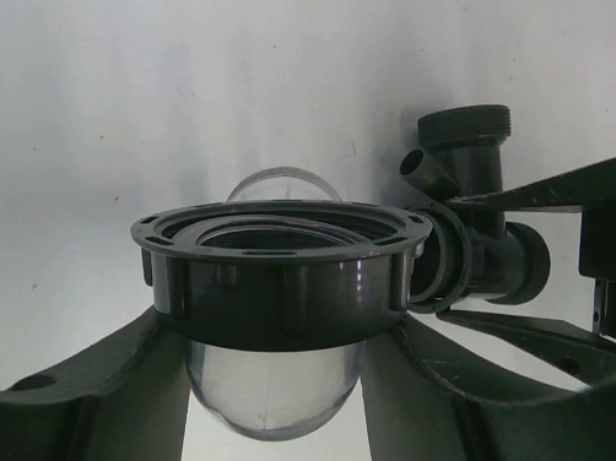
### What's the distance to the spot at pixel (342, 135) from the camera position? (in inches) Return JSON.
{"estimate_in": 12.2}

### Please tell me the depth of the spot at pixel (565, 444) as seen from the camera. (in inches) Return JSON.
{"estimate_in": 1.9}

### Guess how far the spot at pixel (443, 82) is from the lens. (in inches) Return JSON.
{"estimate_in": 13.7}

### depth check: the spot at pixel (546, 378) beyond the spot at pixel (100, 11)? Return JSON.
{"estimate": true}

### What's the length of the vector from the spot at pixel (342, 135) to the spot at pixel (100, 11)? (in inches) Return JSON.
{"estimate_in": 6.1}

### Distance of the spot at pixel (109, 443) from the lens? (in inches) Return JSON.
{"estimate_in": 2.8}

